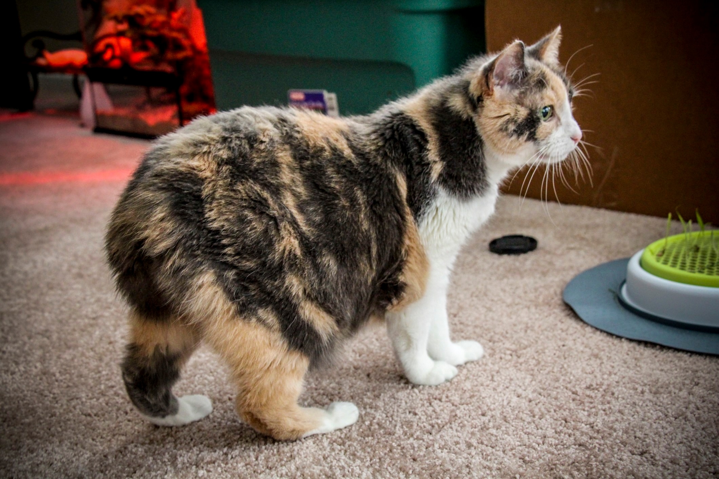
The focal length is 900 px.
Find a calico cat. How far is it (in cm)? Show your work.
Location: (321, 232)
Opposite edges: (123, 361), (569, 88)
Size in pixels = √((569 − 123)² + (361 − 88)²) = 523 px
Real size ≈ 44.0 cm
Depth = focal length × real size ÷ size in pixels = 900 × 44.0 ÷ 523 = 75.7 cm
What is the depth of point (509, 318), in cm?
97.2
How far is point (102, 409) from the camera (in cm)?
84.7
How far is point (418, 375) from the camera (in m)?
0.852
